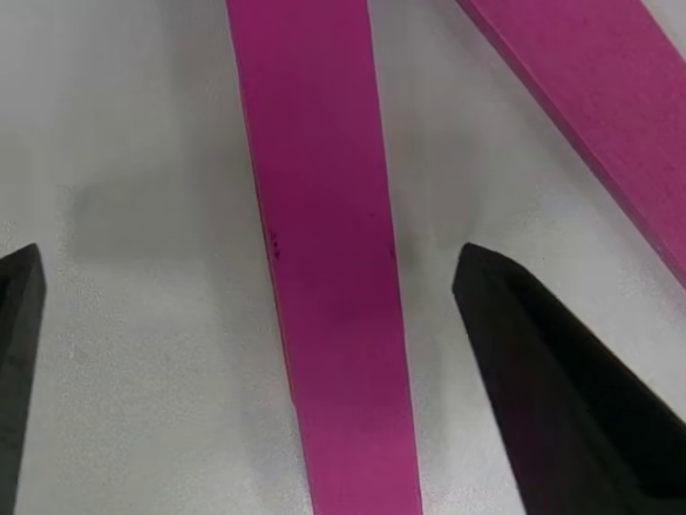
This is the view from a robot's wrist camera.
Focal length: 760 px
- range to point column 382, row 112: 0.13 m.
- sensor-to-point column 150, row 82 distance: 0.12 m.
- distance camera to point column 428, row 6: 0.12 m.
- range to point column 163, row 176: 0.12 m.
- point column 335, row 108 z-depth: 0.11 m.
